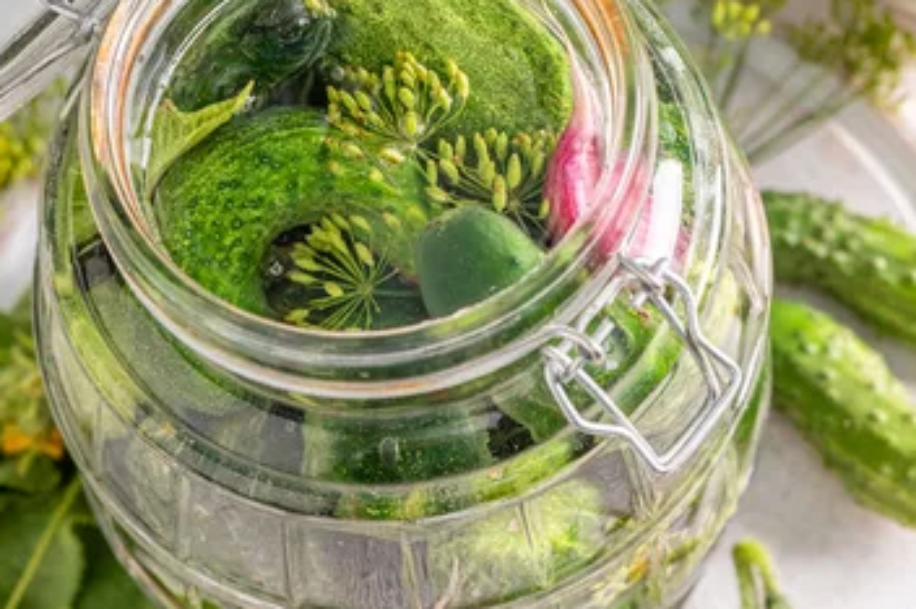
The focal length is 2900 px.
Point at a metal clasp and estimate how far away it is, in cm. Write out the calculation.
Pixel: (592, 355)
Edges: (620, 256), (667, 474)
Size in the image = sqrt((667 - 620)^2 + (474 - 256)^2) = 223 px
Actual size ≈ 3.6 cm
Distance from the camera = focal length * actual size / size in the image = 2900 * 3.6 / 223 = 46.8 cm
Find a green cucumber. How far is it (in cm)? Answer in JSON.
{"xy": [448, 35], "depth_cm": 49.2}
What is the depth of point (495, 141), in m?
0.48
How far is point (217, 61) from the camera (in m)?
0.50
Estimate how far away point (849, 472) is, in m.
0.60
